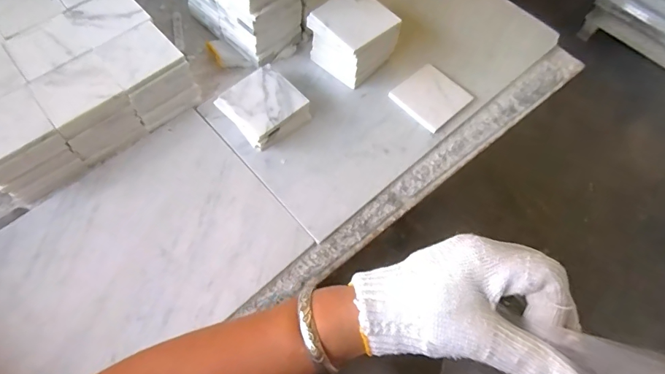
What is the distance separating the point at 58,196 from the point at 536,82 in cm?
77.7

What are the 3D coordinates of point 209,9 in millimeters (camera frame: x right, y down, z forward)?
(-210, -300, 674)

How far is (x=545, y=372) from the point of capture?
253 millimetres

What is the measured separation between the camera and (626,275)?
1.552 m

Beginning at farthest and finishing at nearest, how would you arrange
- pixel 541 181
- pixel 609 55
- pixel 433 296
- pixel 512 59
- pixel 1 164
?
pixel 609 55 → pixel 541 181 → pixel 512 59 → pixel 1 164 → pixel 433 296

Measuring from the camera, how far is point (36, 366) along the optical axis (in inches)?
18.57

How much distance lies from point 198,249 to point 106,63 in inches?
11.72

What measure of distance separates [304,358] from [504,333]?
122 millimetres

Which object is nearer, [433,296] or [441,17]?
[433,296]

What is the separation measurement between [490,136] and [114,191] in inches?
23.14

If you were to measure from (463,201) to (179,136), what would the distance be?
1.209 meters

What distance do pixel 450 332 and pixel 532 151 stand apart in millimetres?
1510

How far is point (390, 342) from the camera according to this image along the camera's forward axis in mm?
270

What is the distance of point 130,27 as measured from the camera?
0.594m

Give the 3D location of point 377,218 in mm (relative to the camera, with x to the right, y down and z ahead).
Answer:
(64, 45, 614)

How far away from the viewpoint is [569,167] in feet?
5.195

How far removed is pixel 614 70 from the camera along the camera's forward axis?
1821 millimetres

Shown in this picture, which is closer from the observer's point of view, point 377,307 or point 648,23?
point 377,307

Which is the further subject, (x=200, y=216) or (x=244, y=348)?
(x=200, y=216)

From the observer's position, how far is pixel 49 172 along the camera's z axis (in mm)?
558

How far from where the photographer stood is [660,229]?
1568mm

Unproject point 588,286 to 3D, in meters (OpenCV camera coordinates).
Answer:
(0.907, 0.351, 1.569)

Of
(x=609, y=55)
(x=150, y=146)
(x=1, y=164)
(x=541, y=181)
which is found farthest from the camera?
(x=609, y=55)
